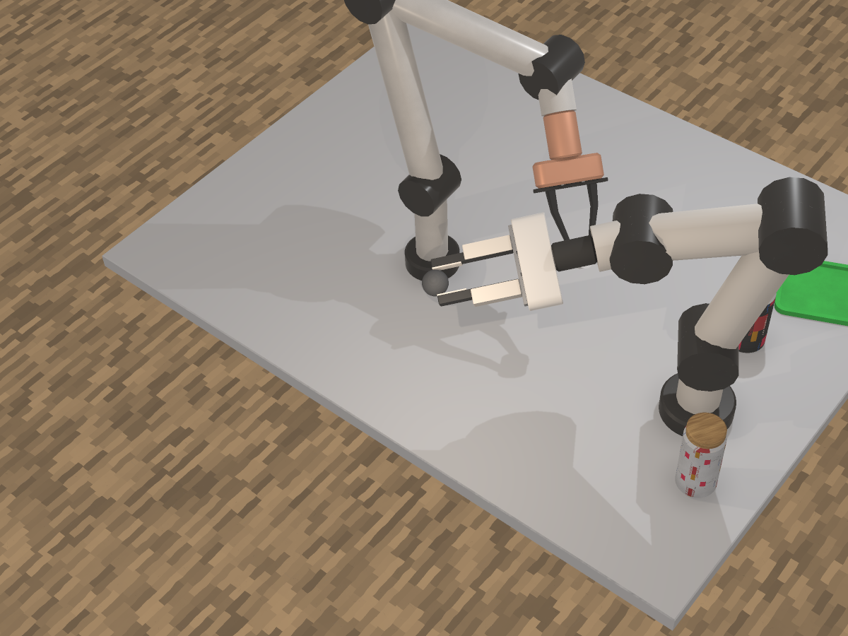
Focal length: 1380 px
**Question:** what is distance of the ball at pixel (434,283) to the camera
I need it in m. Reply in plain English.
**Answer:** From the viewpoint of this photo, the ball at pixel (434,283) is 2.02m away.

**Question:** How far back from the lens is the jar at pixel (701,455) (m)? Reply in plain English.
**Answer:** The jar at pixel (701,455) lies at roughly 1.98m from the camera.

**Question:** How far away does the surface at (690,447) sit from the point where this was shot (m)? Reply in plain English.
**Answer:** The surface at (690,447) is at a depth of 1.98m.

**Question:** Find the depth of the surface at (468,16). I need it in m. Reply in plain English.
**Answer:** The surface at (468,16) has a depth from the camera of 2.06m.

